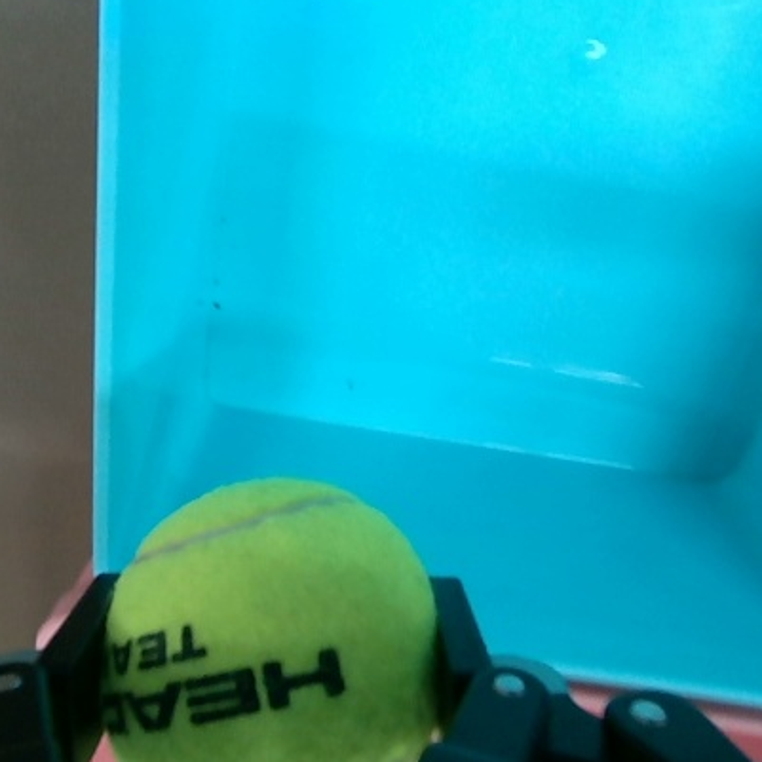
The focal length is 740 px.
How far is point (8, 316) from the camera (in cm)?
28.2
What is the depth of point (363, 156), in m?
0.250
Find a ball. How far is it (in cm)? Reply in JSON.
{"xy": [270, 641], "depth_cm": 11.9}
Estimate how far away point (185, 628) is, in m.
0.122
